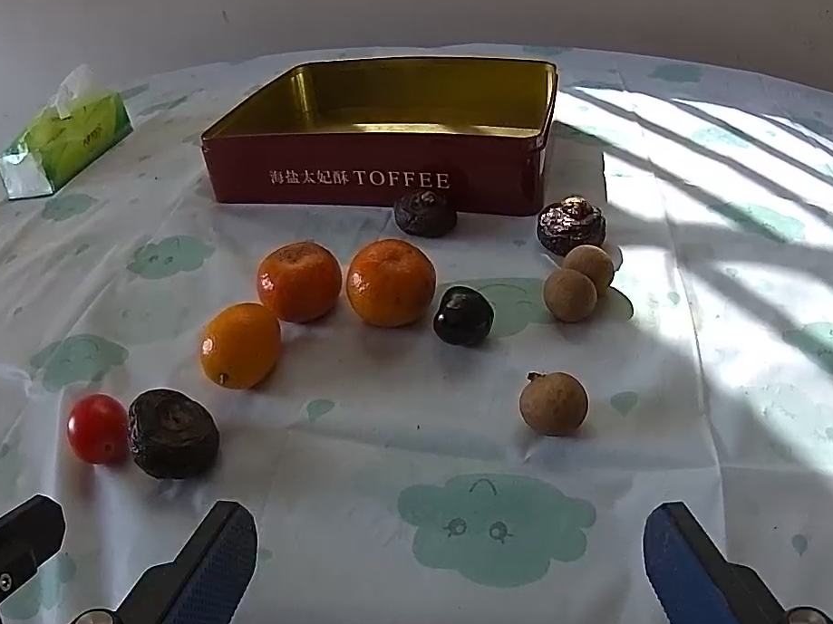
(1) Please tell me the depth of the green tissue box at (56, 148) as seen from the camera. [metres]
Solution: That's 0.413 metres.
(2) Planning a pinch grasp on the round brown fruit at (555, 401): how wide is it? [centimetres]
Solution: Close to 2.6 centimetres.
